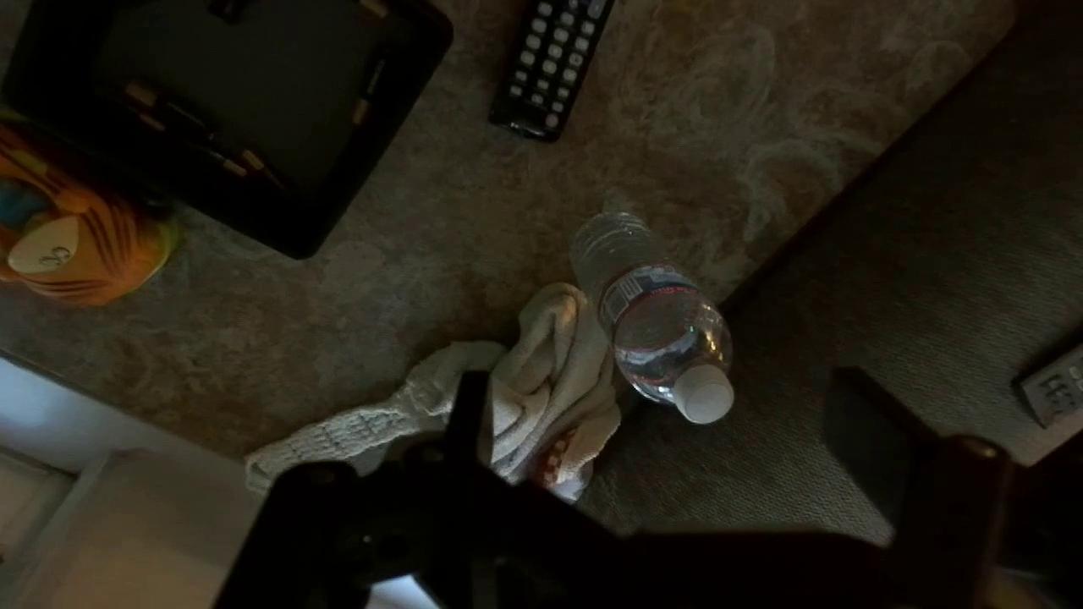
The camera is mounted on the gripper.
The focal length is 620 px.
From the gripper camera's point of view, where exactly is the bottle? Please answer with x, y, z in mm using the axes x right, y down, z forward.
(63, 8, 330)
